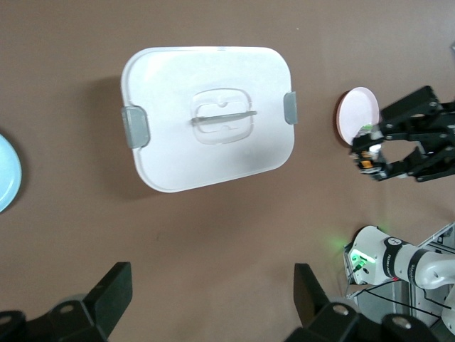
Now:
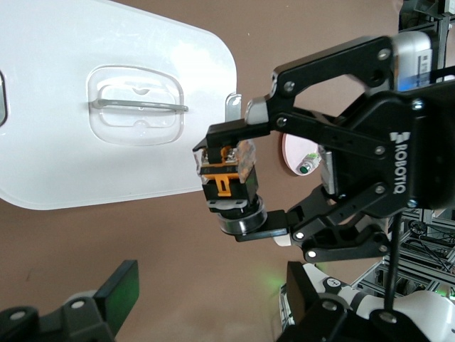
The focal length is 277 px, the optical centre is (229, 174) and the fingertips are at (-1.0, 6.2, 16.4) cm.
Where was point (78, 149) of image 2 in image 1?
[189, 151]
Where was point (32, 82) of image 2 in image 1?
[160, 114]
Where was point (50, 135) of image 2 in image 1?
[172, 144]
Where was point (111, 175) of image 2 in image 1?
[210, 166]
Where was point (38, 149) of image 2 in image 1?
[168, 155]
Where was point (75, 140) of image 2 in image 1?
[186, 145]
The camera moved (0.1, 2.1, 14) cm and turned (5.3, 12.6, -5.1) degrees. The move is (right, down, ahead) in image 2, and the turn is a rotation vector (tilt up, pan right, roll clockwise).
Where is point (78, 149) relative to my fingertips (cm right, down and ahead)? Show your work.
Same point in image 1: (189, 151)
Lens distortion: small
With the camera's turn undone = (189, 151) rotated by (-5.3, -12.6, 5.1) degrees = (125, 170)
Disparity in x = 125 - 78 = 47 px
Pixels from centre = 125 - 229 = -104 px
Depth = (focal length × move right - pixels from centre × move ahead) / disparity = (277 × 0.1 - (-104) × 14) / 47 = (27.7 - (-1456)) / 47 = 1483.7 / 47 = 31.6 cm
Right of the camera ≈ -17.4 cm
Down from the camera ≈ -2.8 cm
From the fingertips = (right, down, depth) - fingertips = (-17.4, -2.8, 31.6) - (-1.0, 6.2, 16.4) = (-16.4, -9.0, 15.2) cm
Between the fingers? no
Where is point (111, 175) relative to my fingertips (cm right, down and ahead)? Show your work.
Same point in image 1: (210, 166)
Lens distortion: small
With the camera's turn undone = (210, 166) rotated by (-5.3, -12.6, 5.1) degrees = (146, 187)
Disparity in x = 146 - 111 = 35 px
Pixels from centre = 146 - 229 = -83 px
Depth = (focal length × move right - pixels from centre × move ahead) / disparity = (277 × 0.1 - (-83) × 14) / 35 = (27.7 - (-1162)) / 35 = 1189.7 / 35 = 34.0 cm
Right of the camera ≈ -14.7 cm
Down from the camera ≈ 0.2 cm
From the fingertips = (right, down, depth) - fingertips = (-14.7, 0.2, 34.0) - (-1.0, 6.2, 16.4) = (-13.7, -6.0, 17.6) cm
Between the fingers? no
